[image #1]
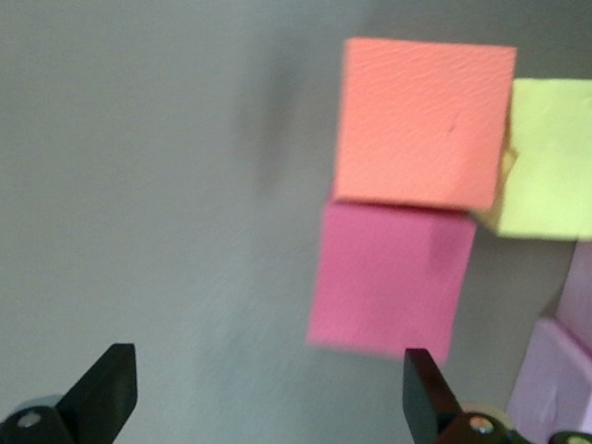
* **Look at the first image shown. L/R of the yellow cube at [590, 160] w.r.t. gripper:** right
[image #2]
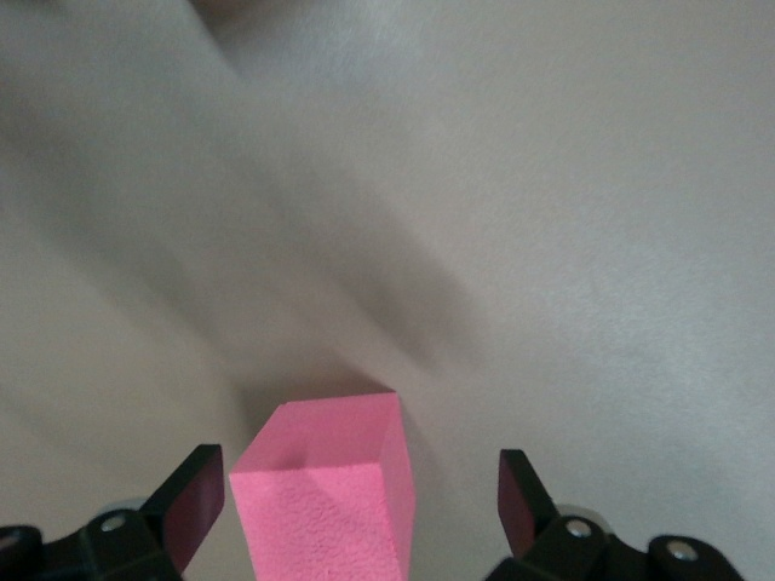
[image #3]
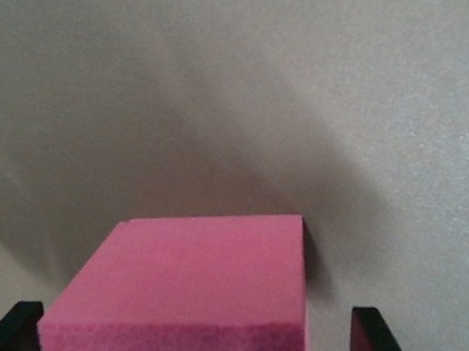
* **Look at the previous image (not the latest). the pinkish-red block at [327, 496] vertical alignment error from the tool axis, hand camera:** down by 0.013 m
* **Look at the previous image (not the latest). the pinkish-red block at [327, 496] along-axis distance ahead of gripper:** 0.007 m
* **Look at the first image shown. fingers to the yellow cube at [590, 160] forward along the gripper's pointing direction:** 0.007 m
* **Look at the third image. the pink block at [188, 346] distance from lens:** 0.110 m
